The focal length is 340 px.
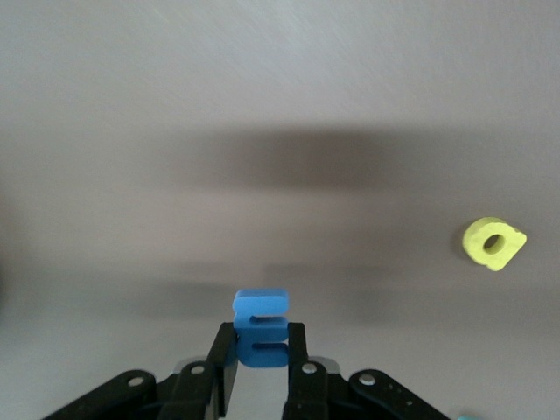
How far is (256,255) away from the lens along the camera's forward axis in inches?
7.64

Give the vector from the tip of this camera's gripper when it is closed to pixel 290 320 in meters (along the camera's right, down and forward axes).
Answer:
(0.015, 0.003, 0.043)

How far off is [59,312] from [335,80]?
22.0 centimetres

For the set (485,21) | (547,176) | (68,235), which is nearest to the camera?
(485,21)

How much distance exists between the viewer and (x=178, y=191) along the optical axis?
0.184m

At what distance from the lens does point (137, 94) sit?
0.168 m

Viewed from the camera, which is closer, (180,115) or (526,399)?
(180,115)

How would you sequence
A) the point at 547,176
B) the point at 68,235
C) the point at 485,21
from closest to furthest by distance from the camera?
the point at 485,21, the point at 547,176, the point at 68,235

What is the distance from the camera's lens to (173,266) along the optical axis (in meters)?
0.200

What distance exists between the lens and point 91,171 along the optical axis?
0.184 meters

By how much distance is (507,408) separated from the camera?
219 mm

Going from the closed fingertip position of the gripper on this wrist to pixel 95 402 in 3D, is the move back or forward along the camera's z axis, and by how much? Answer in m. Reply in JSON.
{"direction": "back", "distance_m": 0.066}

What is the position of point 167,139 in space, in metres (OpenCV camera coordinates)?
(-0.060, -0.038, 0.175)

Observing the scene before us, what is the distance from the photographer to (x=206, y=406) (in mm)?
92

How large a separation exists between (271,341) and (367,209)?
8.3 cm

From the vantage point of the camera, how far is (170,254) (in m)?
0.198

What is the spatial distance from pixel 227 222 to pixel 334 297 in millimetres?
76

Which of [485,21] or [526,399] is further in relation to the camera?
[526,399]

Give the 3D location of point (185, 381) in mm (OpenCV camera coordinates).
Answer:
(-32, 55, 110)

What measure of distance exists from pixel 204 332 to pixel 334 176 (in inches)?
5.04

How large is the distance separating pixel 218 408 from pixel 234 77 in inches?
5.62

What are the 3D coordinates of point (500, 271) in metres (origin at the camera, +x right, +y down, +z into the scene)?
(0.121, 0.032, 0.187)

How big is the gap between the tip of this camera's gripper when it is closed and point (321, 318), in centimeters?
5.3

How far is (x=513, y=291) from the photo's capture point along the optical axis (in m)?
0.190

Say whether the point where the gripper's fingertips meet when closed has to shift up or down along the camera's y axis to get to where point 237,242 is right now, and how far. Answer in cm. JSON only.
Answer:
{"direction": "up", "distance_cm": 4.6}

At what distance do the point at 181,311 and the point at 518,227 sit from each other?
198 millimetres

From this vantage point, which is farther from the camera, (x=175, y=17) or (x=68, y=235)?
(x=68, y=235)
